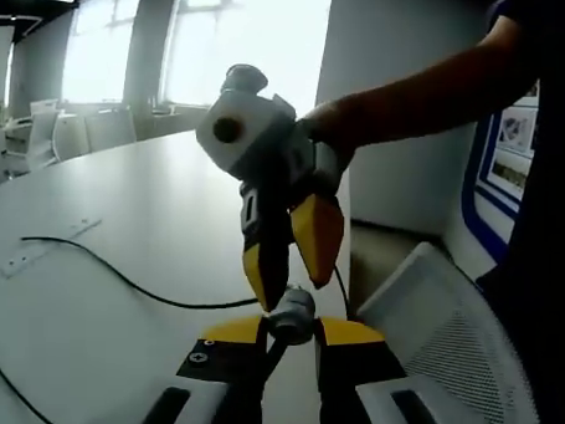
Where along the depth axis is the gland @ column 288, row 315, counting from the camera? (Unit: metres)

0.11 m

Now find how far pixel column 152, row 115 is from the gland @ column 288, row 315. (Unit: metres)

2.80 m

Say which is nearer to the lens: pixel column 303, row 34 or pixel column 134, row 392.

pixel column 134, row 392

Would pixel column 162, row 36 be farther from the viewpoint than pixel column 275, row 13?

yep

